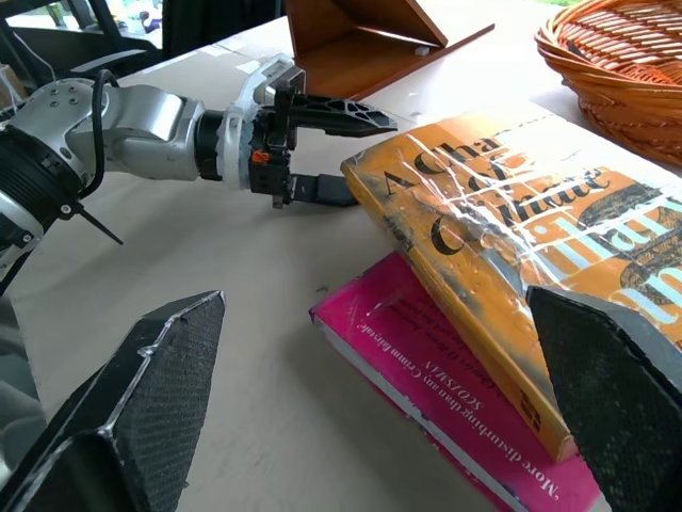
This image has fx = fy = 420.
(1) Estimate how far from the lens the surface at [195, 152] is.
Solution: 29.5cm
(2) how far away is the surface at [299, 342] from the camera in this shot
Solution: 25.7cm
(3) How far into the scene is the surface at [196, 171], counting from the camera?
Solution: 30.6cm
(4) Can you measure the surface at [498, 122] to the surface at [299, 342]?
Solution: 20.8cm
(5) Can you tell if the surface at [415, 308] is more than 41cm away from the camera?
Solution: no
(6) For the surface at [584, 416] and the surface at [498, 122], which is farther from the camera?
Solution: the surface at [498, 122]
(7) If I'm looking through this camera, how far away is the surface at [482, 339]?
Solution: 18.3cm
